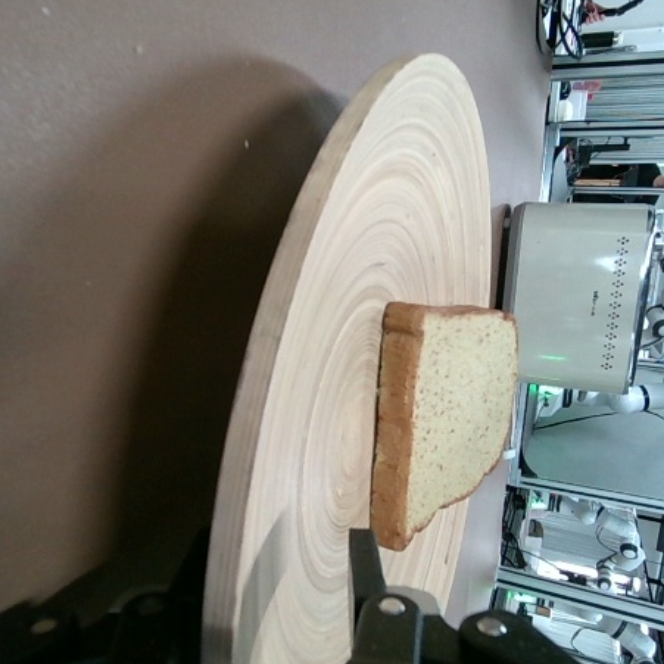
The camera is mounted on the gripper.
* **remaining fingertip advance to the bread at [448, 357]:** 91mm
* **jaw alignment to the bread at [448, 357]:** Right: 65mm / up: 49mm
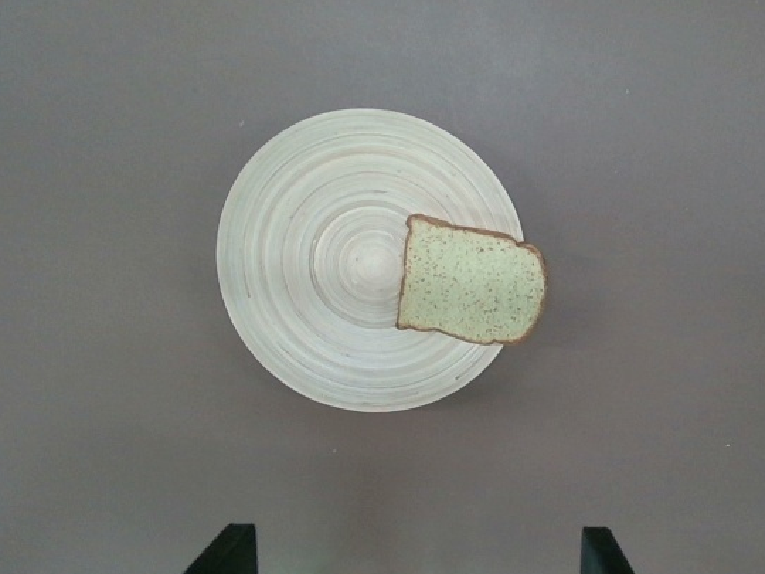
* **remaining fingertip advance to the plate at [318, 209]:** 387mm
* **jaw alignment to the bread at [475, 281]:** Right: 28mm / up: 76mm
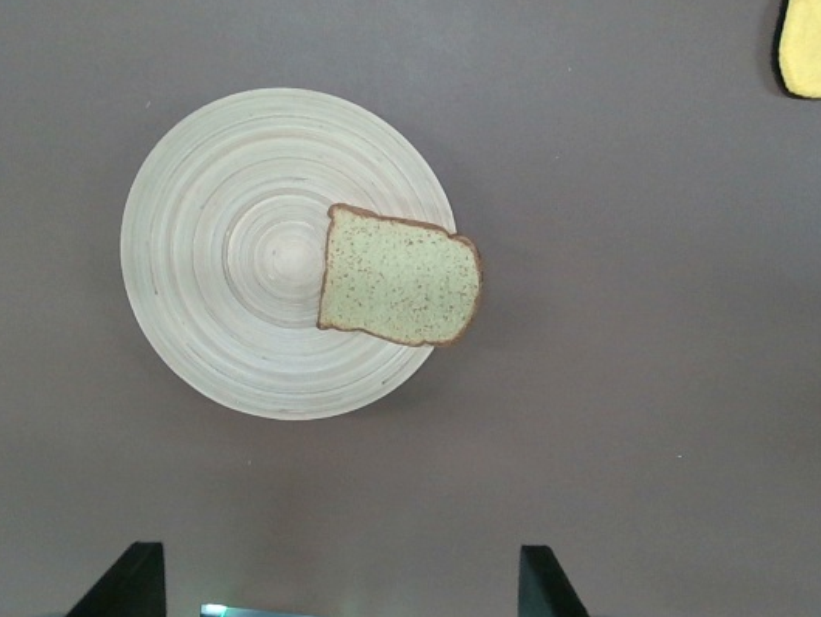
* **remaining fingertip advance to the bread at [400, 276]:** 373mm
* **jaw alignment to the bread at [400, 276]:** Right: 25mm / up: 76mm
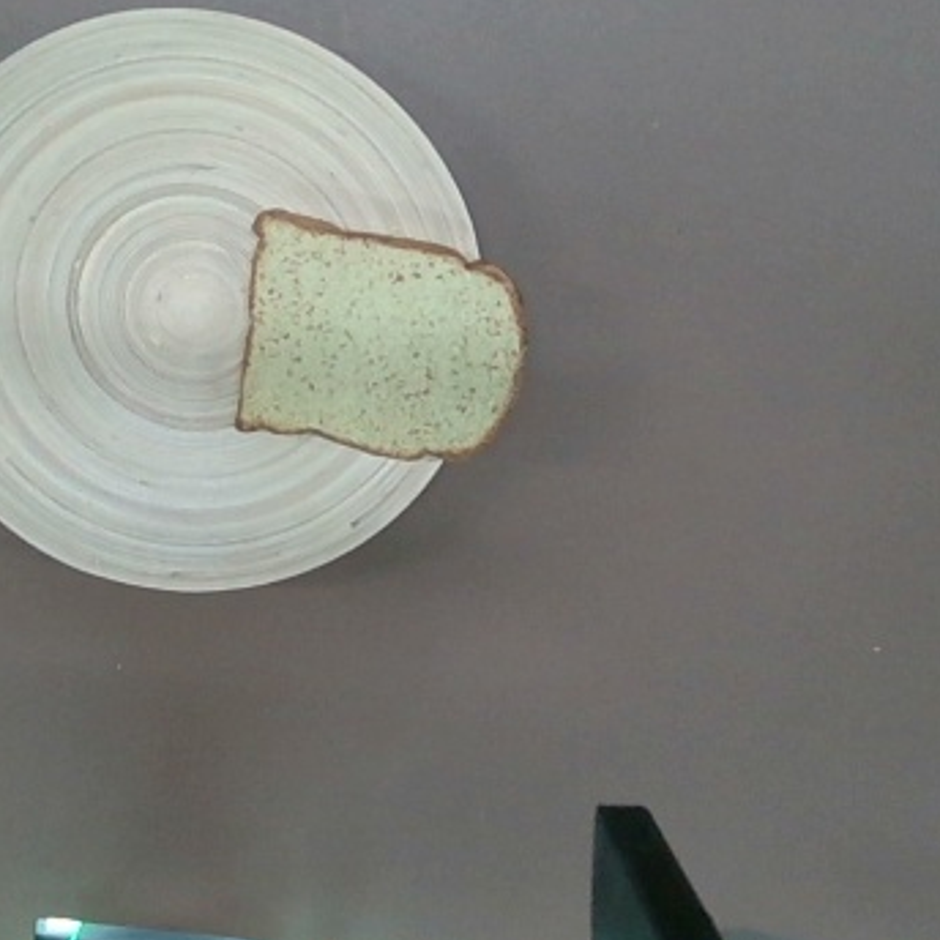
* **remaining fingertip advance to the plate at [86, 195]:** 387mm
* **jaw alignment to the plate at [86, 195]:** Left: 126mm / up: 145mm
